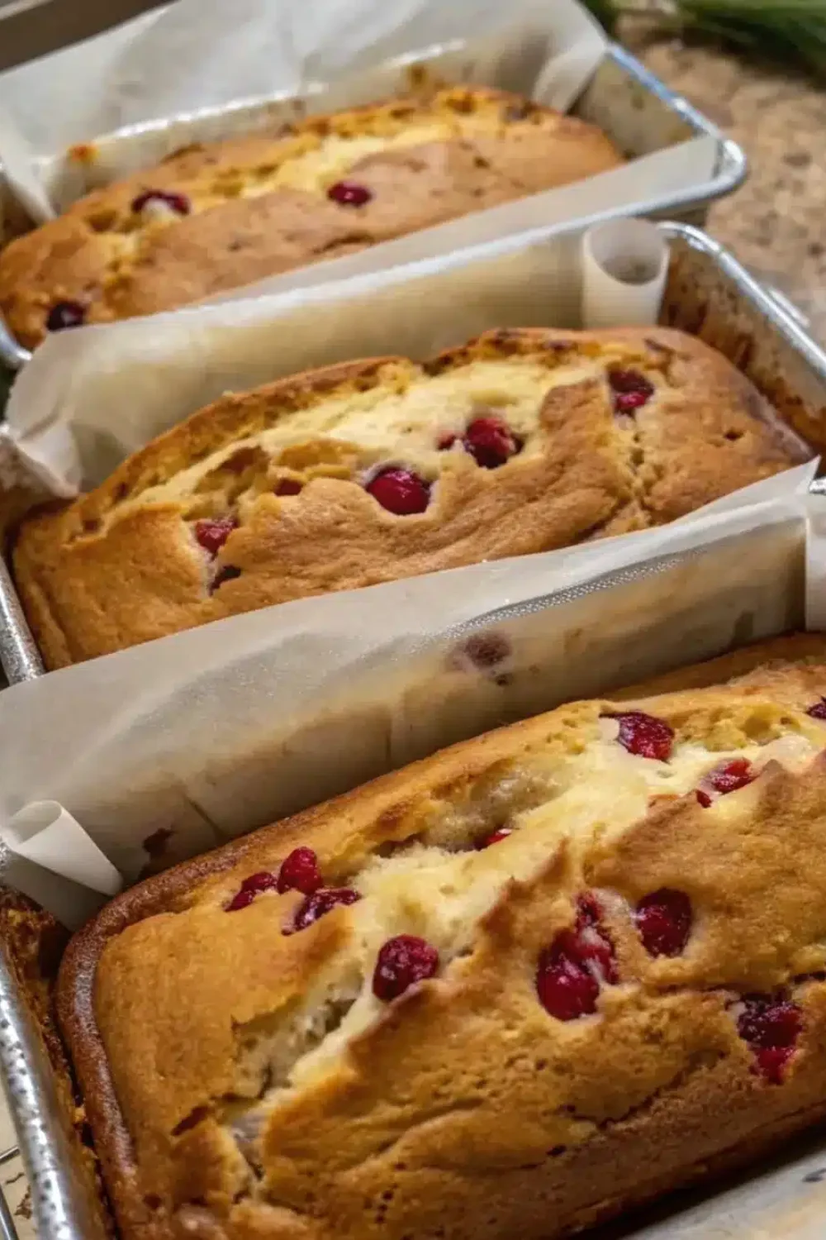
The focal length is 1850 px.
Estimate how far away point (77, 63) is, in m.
0.598
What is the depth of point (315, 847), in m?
0.386
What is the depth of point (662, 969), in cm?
35.8
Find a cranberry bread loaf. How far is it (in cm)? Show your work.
Location: (391, 478)
Endpoints: (20, 570), (751, 391)
Apparent size = sqrt((751 - 20)**2 + (570 - 391)**2) = 753 px
True size ~ 18.6 cm
Depth = focal length * true size / apparent size = 1850 * 18.6 / 753 = 45.7 cm
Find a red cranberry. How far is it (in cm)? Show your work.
Location: (576, 965)
Endpoints: (558, 1019), (597, 900)
Apparent size = sqrt((597 - 558)**2 + (1019 - 900)**2) = 125 px
True size ~ 2.4 cm
Depth = focal length * true size / apparent size = 1850 * 2.4 / 125 = 35.5 cm
